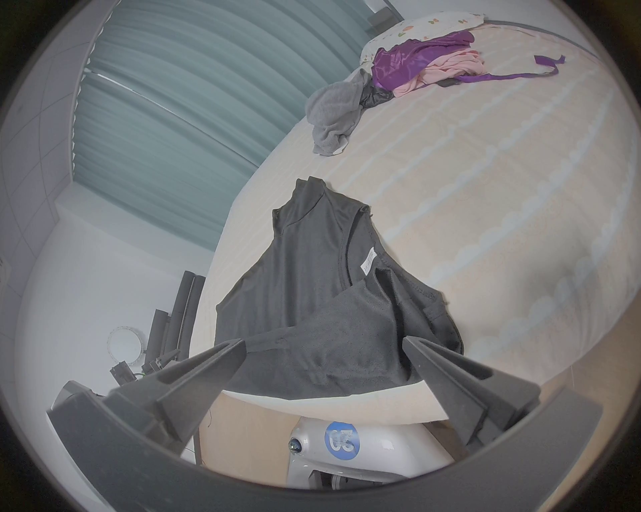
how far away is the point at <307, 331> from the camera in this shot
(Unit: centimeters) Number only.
22.0
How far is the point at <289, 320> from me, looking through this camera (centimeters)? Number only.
26.4
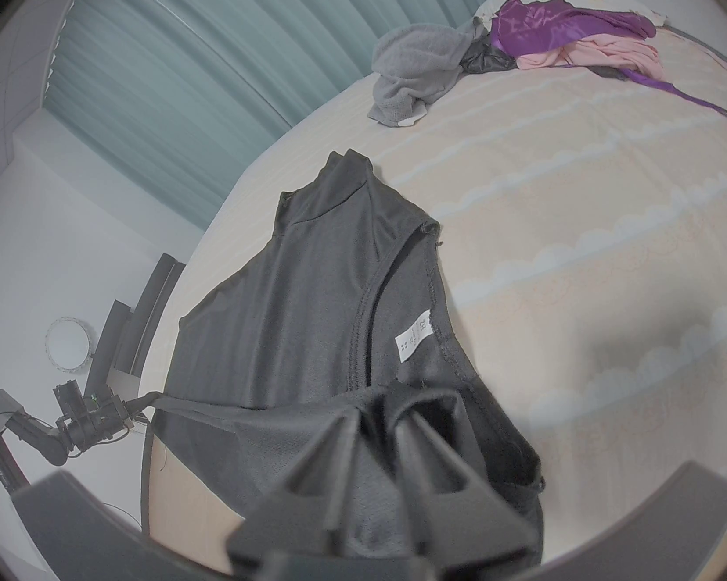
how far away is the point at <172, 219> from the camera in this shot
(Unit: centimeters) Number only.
190.3
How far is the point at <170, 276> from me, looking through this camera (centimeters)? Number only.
181.6
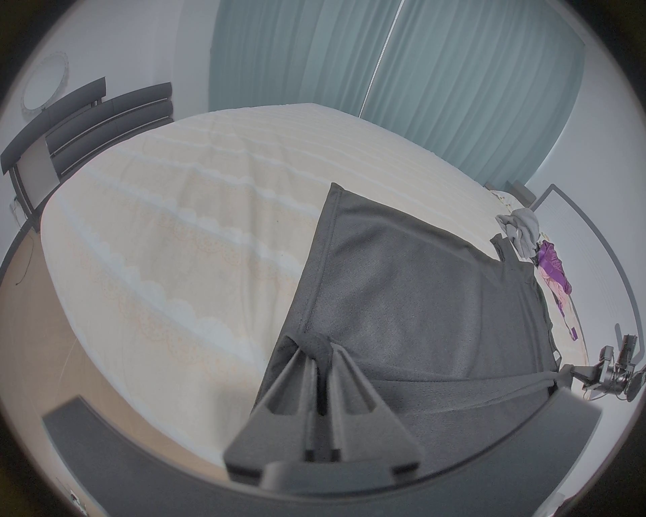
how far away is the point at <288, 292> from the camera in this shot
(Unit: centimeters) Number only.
12.8
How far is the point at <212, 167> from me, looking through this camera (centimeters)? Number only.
19.8
